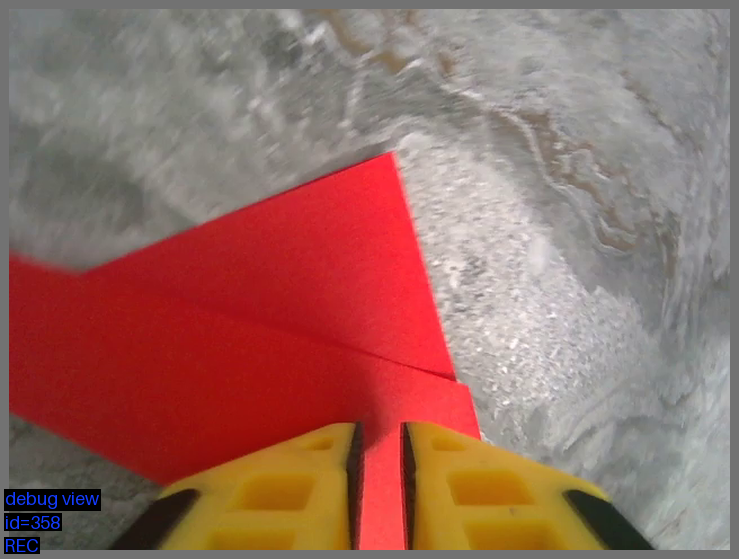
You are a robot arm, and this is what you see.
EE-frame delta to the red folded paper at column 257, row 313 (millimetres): left: 22, then up: 33, then back: 3
